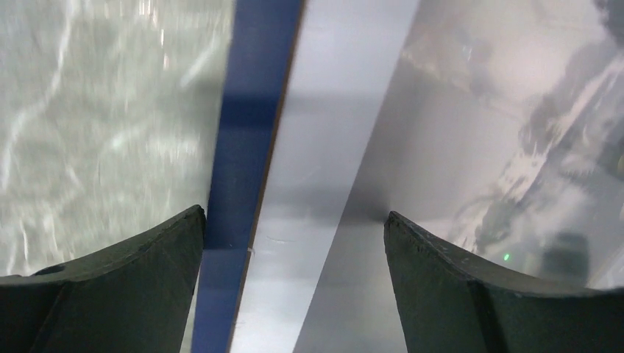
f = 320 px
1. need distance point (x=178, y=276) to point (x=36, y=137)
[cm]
9.3cm
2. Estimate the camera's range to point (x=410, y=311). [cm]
Its depth is about 11.2cm.
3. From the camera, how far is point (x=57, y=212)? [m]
I'd estimate 0.154m.
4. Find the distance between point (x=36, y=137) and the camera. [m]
The camera is 0.137m from point (x=36, y=137).
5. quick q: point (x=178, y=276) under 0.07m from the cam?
no
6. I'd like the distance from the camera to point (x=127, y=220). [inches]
Somewhere near 6.2in.
